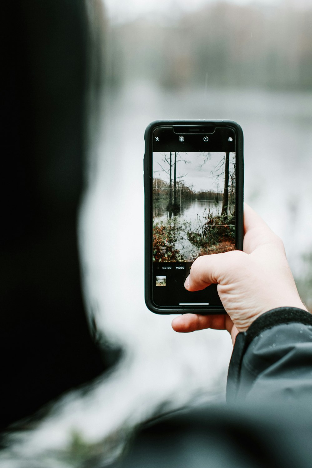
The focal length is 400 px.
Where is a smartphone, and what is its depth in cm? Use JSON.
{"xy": [190, 207], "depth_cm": 31.0}
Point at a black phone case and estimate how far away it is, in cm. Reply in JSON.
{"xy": [149, 209], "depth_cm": 30.6}
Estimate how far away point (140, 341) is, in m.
0.395
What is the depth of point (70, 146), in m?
0.383
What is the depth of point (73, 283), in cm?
39.2
